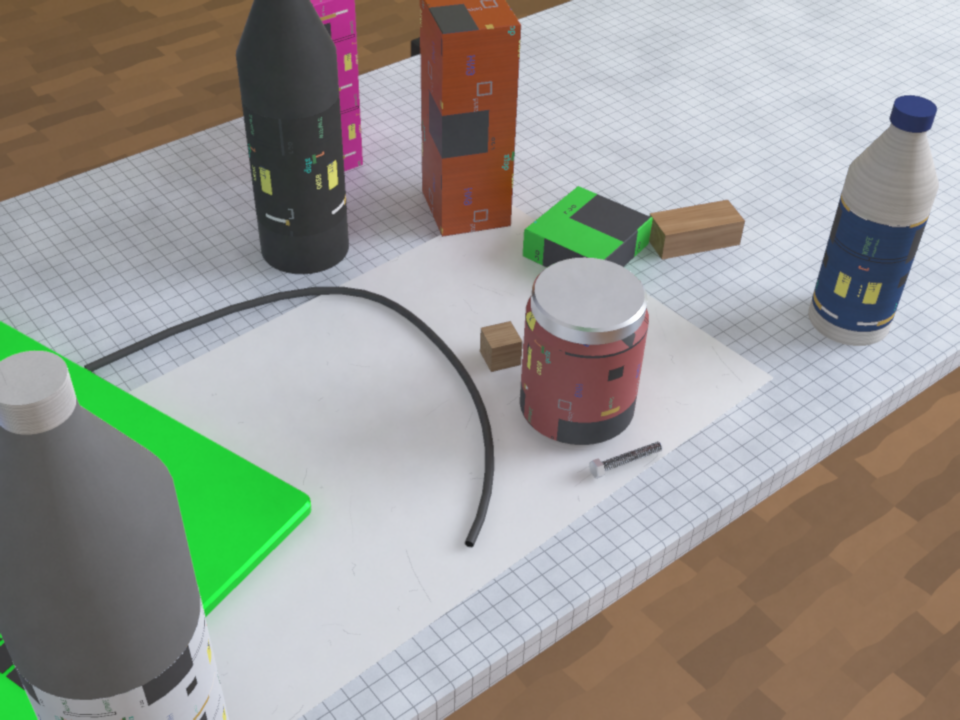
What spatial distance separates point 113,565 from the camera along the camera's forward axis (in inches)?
18.70

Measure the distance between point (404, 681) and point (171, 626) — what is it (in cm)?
22.0

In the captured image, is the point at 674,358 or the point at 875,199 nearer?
the point at 875,199

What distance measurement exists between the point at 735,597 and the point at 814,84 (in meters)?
0.837

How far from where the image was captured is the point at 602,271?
32.32 inches

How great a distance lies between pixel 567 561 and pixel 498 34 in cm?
41.3

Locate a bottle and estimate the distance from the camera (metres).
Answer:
(877, 229), 0.866 metres

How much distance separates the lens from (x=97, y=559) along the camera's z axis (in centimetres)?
47.1

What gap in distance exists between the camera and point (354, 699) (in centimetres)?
69.9

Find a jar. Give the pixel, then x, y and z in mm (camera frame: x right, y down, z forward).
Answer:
[583, 350], at (69, -6, 787)

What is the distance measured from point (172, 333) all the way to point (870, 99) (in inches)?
29.86

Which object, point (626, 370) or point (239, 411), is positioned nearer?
point (626, 370)

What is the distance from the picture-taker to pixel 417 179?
1099 mm

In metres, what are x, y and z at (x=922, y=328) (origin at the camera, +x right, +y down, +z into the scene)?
(0.361, -0.026, 0.960)

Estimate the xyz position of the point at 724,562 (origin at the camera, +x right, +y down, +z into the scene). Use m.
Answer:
(0.379, 0.314, 1.821)

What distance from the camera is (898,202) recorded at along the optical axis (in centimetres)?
84.7

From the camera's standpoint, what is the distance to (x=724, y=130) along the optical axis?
1175 millimetres

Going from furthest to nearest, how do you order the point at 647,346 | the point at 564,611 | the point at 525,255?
1. the point at 525,255
2. the point at 647,346
3. the point at 564,611

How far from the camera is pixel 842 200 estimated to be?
2.903 ft
